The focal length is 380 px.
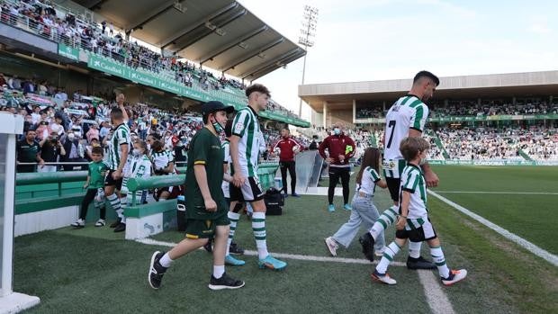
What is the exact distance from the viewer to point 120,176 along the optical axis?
19.1 ft

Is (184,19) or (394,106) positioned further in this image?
(184,19)

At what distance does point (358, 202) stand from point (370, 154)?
655 millimetres

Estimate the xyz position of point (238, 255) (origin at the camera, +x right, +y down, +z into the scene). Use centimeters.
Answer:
(-50, 121, 463)

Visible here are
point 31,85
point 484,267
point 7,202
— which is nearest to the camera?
point 7,202

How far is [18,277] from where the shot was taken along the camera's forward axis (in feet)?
11.7

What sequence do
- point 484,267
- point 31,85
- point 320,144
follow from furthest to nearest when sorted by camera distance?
point 31,85, point 320,144, point 484,267

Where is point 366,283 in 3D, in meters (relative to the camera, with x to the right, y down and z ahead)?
(0.83, 1.20, 3.57)

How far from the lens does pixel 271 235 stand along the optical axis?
18.4ft

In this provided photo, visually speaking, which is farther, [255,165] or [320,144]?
[320,144]

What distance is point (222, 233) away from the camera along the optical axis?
3498 millimetres

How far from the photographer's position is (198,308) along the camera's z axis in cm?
298

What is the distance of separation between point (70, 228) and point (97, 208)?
2.17 ft

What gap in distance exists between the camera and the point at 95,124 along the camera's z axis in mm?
13742

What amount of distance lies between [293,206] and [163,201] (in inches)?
140

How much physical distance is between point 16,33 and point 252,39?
26.8 metres

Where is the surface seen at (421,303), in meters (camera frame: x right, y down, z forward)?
(1.18, 1.21, 3.11)

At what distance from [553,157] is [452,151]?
36.6 feet

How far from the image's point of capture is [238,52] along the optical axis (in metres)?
41.1

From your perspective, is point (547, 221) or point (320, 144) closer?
point (547, 221)

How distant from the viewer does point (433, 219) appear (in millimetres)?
6945

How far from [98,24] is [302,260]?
26.3 metres

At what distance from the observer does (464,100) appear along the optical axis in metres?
62.2
